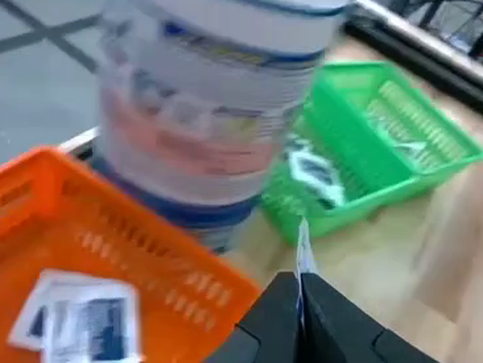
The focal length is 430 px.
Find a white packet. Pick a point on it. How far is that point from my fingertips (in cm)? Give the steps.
Where the fingertips would meet: at (303, 300), depth ≈ 11.0 cm
White packet: at (93, 343), depth ≈ 22.8 cm
Forward = object depth - fingertip depth = 22.8 - 11.0 = 11.8 cm
Right of the fingertips ≈ -10.1 cm
Down from the fingertips ≈ 4.4 cm
Straight-line distance = √(forward² + right² + down²) = √(11.8² + (-10.1)² + 4.4²) = 16.1 cm
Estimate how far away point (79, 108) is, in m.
1.571
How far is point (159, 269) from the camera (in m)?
0.248
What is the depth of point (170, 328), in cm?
24.9
